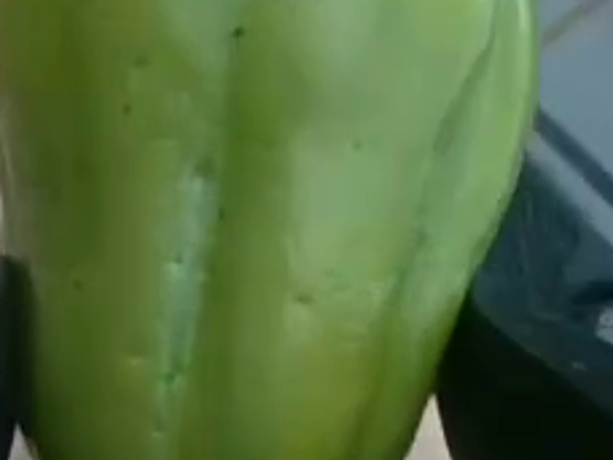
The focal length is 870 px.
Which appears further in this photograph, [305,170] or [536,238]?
[536,238]

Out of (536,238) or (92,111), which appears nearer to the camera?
(92,111)

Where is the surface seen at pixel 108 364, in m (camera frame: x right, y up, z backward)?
(-0.020, -0.014, -0.087)

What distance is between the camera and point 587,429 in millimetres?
80

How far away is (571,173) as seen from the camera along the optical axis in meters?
2.090

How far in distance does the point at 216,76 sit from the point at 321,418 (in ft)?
0.117

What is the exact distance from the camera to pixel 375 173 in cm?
8.7

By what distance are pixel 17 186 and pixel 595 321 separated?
3.206ft

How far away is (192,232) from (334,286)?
15 mm

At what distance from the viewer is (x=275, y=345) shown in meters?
0.087

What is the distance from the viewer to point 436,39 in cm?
8.8

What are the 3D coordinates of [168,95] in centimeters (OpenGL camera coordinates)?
(-1.3, 1.3, -8.2)

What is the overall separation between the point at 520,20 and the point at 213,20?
37 mm

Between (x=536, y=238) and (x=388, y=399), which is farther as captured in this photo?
(x=536, y=238)

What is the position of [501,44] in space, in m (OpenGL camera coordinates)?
(0.020, 0.020, -0.096)

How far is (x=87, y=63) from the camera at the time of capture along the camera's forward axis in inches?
3.23

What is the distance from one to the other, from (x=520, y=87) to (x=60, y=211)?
0.172 feet

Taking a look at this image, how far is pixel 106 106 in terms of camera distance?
8.2 cm

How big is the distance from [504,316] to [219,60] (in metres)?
0.040

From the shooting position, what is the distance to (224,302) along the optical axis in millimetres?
87

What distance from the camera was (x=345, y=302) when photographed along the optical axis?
8.8 centimetres
